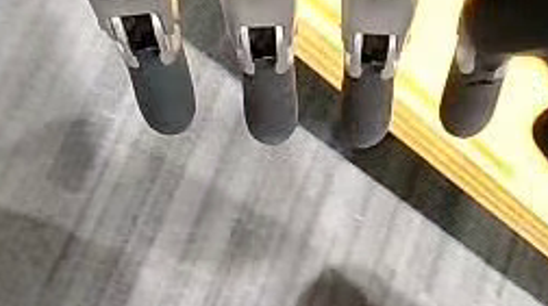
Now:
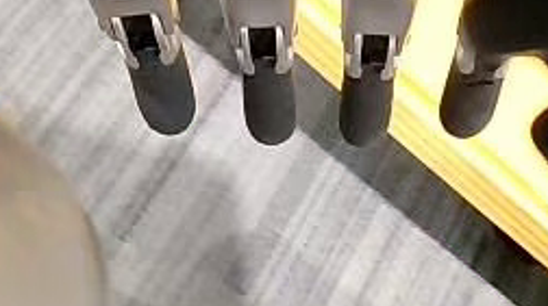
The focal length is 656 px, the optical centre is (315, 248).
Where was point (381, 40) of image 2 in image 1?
on the gripper
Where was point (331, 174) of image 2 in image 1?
hidden
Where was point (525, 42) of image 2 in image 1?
on the gripper
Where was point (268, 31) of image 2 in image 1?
on the gripper
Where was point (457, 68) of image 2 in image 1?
on the gripper
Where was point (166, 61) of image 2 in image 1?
on the gripper
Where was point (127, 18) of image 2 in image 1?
on the gripper
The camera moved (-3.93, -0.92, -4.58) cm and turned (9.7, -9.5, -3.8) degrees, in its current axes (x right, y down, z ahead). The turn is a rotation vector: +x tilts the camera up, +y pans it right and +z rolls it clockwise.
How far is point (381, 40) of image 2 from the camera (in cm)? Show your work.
Same point in image 1: it moves with the camera, so can't triangulate
Estimated depth ≈ 13.7 cm
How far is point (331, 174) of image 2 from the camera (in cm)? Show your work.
Same point in image 1: hidden, so can't triangulate
Estimated depth ≈ 66.5 cm
